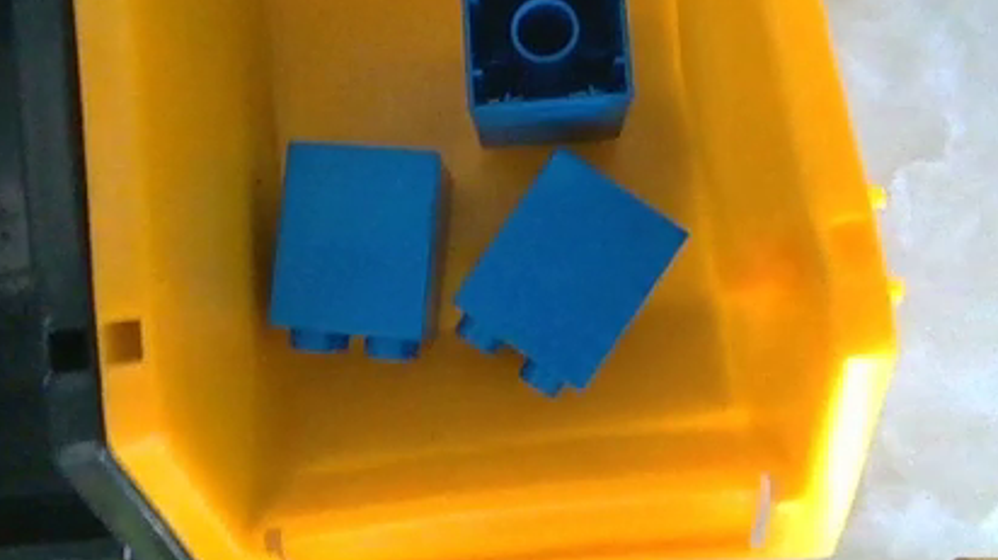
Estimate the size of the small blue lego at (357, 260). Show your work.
Actual span ≈ 4.0 cm
Opposite edges: (349, 343), (369, 148)
Apparent span = √((369 - 349)² + (343 - 148)²) = 196 px
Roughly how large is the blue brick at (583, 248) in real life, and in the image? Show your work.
Actual span ≈ 3.8 cm
Opposite edges: (515, 348), (624, 190)
Apparent span = √((624 - 515)² + (348 - 190)²) = 192 px
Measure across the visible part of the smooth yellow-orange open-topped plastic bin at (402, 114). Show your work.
Actual span ≈ 11.9 cm
Opposite edges: (86, 140), (836, 80)
Apparent span = √((836 - 86)² + (140 - 80)²) = 752 px
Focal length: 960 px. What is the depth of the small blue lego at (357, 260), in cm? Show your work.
Depth = focal length · actual span / apparent span = 960 · 4.0 / 196 = 19.6 cm
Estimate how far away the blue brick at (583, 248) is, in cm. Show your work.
Depth = focal length · actual span / apparent span = 960 · 3.8 / 192 = 19.0 cm
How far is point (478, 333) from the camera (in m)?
0.193
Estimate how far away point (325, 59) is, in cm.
23.0
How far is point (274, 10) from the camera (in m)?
0.232
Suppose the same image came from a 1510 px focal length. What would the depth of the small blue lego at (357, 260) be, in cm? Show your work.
Depth = focal length · actual span / apparent span = 1510 · 4.0 / 196 = 30.8 cm
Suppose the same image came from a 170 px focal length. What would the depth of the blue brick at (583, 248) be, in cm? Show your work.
Depth = focal length · actual span / apparent span = 170 · 3.8 / 192 = 3.4 cm
